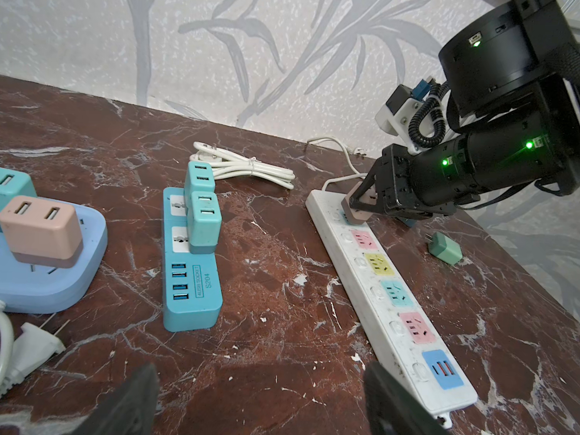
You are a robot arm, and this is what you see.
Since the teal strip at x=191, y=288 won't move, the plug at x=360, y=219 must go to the left in the image to meet it.
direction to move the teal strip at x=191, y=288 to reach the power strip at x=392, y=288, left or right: right
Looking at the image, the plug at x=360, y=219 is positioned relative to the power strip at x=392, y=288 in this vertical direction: up.
